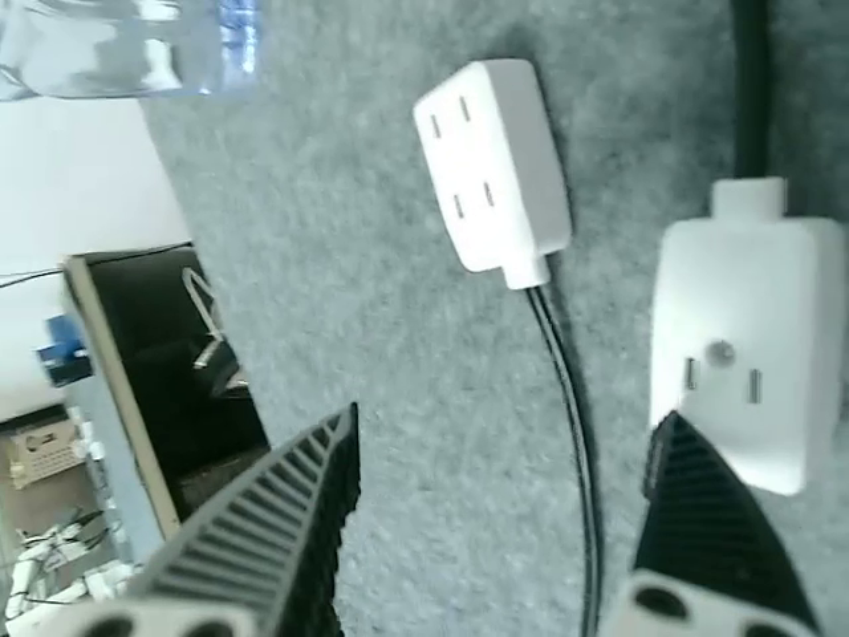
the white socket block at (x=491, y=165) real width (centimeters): 3.4
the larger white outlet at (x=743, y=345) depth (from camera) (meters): 0.119
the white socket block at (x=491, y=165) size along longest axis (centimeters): 5.8
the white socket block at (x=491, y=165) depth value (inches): 5.9
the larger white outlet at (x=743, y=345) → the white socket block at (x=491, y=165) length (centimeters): 7.1
